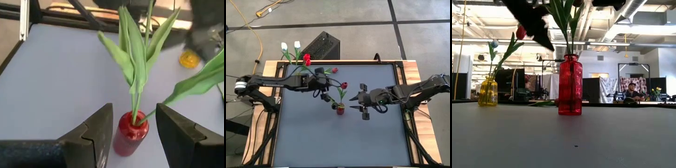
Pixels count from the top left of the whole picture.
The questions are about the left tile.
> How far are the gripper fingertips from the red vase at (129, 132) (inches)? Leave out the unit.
5.3
